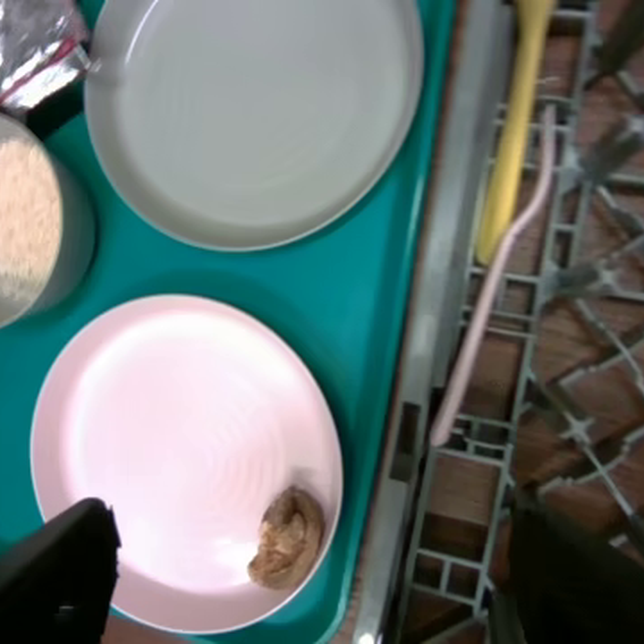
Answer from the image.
(1) Suppose a sheet of paper hides the photo's right half. Would most of the foil wrapper be hidden?
Solution: No
(2) From the camera's view, if the gripper moved a little leftward, would the space between it and the foil wrapper get larger or smaller?
Solution: Smaller
